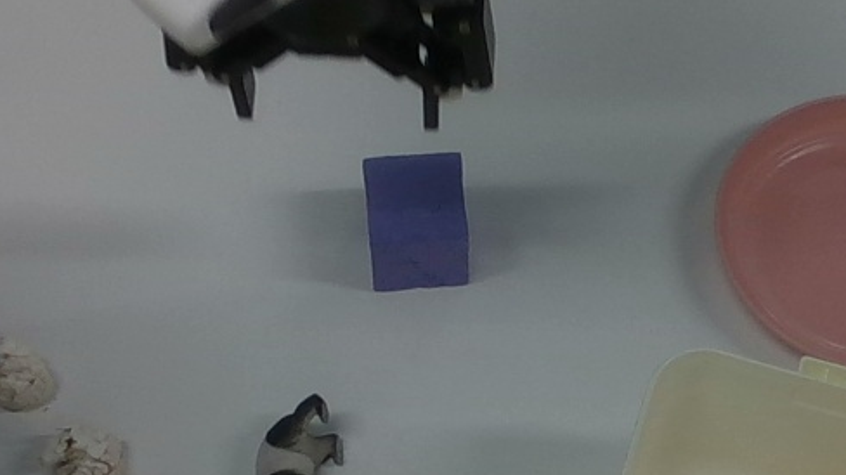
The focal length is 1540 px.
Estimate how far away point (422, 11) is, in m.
0.68
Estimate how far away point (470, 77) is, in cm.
72.1
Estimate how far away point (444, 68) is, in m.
0.72
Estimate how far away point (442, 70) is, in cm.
72.5
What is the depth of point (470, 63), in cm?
70.8
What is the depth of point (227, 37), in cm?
72.8
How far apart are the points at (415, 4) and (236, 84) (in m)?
0.11
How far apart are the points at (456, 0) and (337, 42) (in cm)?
5.6
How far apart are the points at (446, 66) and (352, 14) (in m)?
0.09
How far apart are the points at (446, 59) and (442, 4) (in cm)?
4.8
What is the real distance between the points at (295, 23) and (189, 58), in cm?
9.6
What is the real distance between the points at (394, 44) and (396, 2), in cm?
4.7
